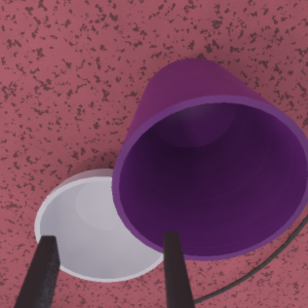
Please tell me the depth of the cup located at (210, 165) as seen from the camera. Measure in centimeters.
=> 22.8 cm.
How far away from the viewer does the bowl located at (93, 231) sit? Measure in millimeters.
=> 273 mm.
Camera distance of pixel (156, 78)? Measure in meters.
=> 0.205 m.
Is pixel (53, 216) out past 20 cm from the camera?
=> Yep.
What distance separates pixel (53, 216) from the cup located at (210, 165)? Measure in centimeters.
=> 10.4 cm.
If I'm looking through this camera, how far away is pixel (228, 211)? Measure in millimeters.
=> 200 mm.
